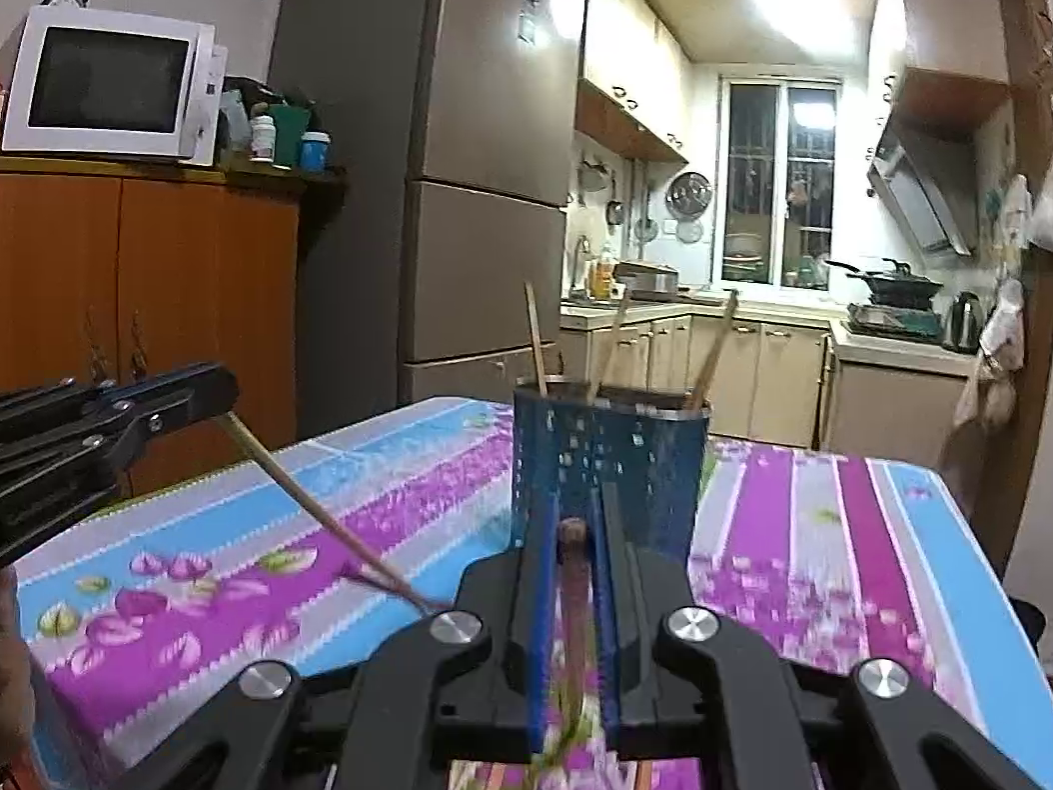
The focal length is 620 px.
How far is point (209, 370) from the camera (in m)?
0.194
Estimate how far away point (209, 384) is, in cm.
19.3
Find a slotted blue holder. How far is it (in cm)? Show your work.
Location: (634, 440)
Opposite edges: (513, 458), (700, 477)
Size in the image = sqrt((700 - 513)^2 + (477 - 458)^2) = 188 px
Actual size ≈ 13.9 cm
Distance from the camera = focal length * actual size / size in the image = 620 * 13.9 / 188 = 45.8 cm
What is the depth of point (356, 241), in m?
1.182
